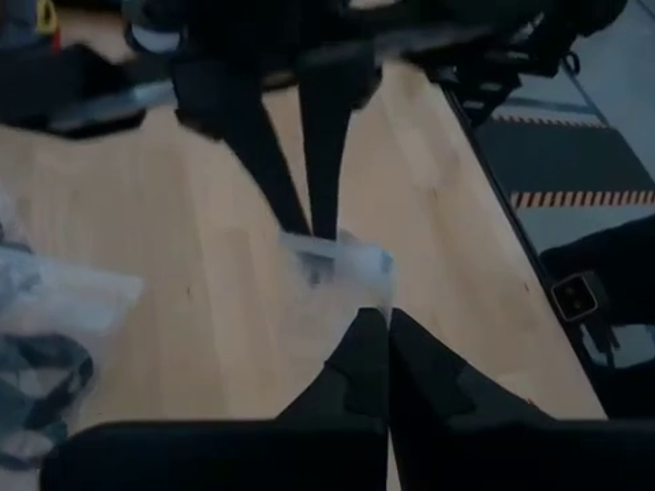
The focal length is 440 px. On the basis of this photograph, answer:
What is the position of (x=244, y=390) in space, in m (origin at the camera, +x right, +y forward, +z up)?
(-0.064, 0.346, -0.113)

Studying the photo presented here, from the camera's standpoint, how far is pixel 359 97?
0.161 m

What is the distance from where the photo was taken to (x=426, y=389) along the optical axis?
6.8cm

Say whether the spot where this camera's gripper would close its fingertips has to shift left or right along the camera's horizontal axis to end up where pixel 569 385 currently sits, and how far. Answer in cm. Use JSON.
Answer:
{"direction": "right", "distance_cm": 24.0}

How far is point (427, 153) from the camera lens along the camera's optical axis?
1.859 feet

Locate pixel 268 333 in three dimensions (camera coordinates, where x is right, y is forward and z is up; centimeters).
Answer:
(-5.0, 37.6, -7.5)

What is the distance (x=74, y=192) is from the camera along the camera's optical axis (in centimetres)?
38.6

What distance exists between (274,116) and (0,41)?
263 mm

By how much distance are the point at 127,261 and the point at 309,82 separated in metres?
0.276

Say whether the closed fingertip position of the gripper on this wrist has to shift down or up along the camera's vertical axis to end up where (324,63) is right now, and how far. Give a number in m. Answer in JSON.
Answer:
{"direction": "up", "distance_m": 0.084}

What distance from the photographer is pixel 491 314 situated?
464 mm

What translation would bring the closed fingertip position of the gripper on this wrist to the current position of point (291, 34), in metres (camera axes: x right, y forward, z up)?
(-0.027, 0.045, 0.093)

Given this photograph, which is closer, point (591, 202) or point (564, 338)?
point (564, 338)

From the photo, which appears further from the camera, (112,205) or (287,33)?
(112,205)

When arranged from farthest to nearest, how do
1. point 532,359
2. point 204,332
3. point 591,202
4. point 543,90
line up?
point 543,90 → point 591,202 → point 532,359 → point 204,332

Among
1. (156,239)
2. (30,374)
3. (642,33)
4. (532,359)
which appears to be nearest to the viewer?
(30,374)

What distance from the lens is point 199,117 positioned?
0.500 ft

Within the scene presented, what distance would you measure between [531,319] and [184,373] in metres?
0.363

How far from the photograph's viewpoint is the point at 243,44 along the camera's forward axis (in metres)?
0.153

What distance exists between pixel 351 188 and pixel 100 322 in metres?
0.280

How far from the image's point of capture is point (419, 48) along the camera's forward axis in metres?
0.173

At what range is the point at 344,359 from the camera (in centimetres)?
7.7

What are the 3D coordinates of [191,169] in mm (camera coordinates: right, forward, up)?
(-132, 438, 74)

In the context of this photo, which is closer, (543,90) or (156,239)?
(156,239)

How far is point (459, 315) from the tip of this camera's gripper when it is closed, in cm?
36.6

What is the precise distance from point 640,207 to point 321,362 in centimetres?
222.1

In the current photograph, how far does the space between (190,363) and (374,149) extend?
0.329m
